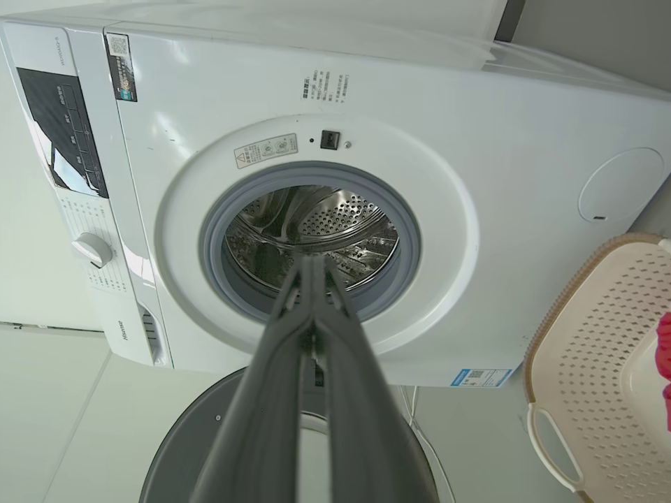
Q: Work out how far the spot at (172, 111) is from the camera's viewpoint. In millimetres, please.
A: Approx. 370 millimetres.
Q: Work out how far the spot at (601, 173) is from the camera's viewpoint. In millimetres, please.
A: Approx. 460 millimetres.
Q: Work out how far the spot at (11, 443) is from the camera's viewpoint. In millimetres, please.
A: Approx. 1181 millimetres.
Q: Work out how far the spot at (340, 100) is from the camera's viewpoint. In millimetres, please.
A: Approx. 374 millimetres.
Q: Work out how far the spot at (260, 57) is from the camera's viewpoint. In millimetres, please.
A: Approx. 341 millimetres.
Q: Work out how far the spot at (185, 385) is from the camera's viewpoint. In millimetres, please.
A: Approx. 1435 millimetres.
